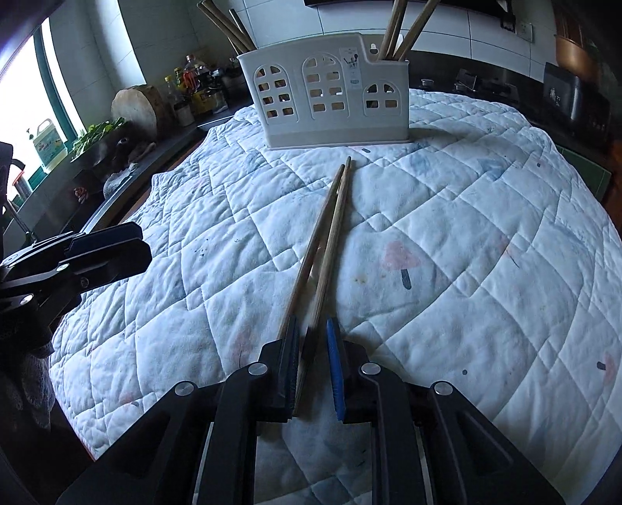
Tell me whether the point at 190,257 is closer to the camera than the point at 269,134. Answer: Yes
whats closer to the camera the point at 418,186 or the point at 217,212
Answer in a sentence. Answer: Between the point at 418,186 and the point at 217,212, the lens is nearest to the point at 418,186.
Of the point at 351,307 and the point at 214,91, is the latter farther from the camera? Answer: Yes
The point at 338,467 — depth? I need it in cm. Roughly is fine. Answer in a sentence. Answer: The estimated depth of the point at 338,467 from the camera is 8 centimetres.
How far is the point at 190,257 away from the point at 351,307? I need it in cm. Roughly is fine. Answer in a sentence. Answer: Taking depth into account, the point at 190,257 and the point at 351,307 are 15 centimetres apart.
